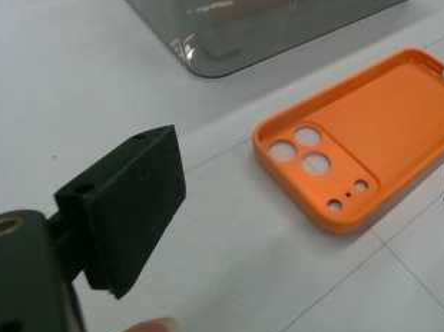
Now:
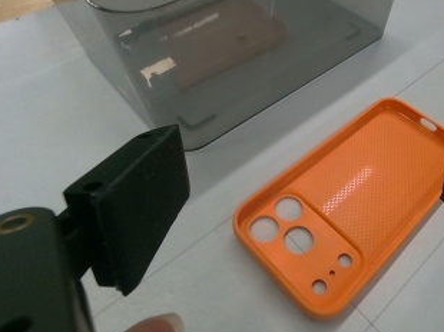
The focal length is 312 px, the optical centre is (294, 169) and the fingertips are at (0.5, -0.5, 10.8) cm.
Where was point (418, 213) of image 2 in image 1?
[436, 153]
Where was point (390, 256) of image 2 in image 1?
[406, 186]
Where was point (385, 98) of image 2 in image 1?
[410, 48]
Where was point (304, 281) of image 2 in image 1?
[320, 199]
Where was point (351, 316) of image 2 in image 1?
[365, 236]
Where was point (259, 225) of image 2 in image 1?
[278, 147]
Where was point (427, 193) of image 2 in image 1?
out of view
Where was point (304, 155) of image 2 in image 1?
[325, 93]
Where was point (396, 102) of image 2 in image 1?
[420, 53]
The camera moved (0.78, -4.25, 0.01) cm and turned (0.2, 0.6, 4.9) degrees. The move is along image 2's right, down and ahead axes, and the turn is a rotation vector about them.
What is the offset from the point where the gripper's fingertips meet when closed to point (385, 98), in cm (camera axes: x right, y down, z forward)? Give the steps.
Match in image 1: (410, 48)
Lens distortion: small
Corrected for the turn = (410, 48) rotated by (-0.2, -0.6, -4.9) degrees = (396, 40)
Parallax in y = 40 − 98 = -58 px
Pixels from centre = 40 − 169 = -129 px
Depth = (focal length × move down − pixels from centre × move ahead) / parallax = (312 × (-4.25) − (-129) × 0.01) / (-58) = (-1326 − (-1.29)) / (-58) = -1324.71 / (-58) = 22.8 cm
Right of the camera = (x − centre x) × depth / focal length = (385 − 294) × 22.8 / 312 = 6.7 cm
Down from the camera = (y − centre y) × depth / focal length = (98 − 169) × 22.8 / 312 = -5.2 cm
From the fingertips = (right, down, depth) − fingertips = (6.7, -5.2, 22.8) − (0.5, -0.5, 10.8) = (6.2, -4.7, 12.0) cm
Is that point where the fingertips would close? no
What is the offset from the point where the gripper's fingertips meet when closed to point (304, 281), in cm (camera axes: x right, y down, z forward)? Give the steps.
Match in image 1: (320, 199)
Lens distortion: small
Corrected for the turn = (320, 199) rotated by (-0.2, -0.6, -4.9) degrees = (319, 198)
Parallax in y = 198 − 281 = -83 px
Pixels from centre = 198 − 169 = 29 px
Depth = (focal length × move down − pixels from centre × move ahead) / parallax = (312 × (-4.25) − 29 × 0.01) / (-83) = (-1326 − 0.29) / (-83) = -1326.29 / (-83) = 16.0 cm
Right of the camera = (x − centre x) × depth / focal length = (304 − 294) × 16.0 / 312 = 0.5 cm
Down from the camera = (y − centre y) × depth / focal length = (281 − 169) × 16.0 / 312 = 5.7 cm
From the fingertips = (right, down, depth) − fingertips = (0.5, 5.7, 16.0) − (0.5, -0.5, 10.8) = (0.0, 6.2, 5.2) cm
Is that point where the fingertips would close? no
